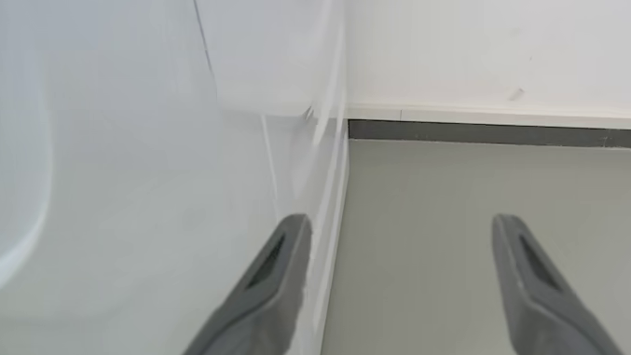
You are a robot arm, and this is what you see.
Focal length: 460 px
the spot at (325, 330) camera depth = 575 millimetres
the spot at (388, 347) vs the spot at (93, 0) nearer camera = The spot at (93, 0)
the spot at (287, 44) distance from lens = 324 millimetres
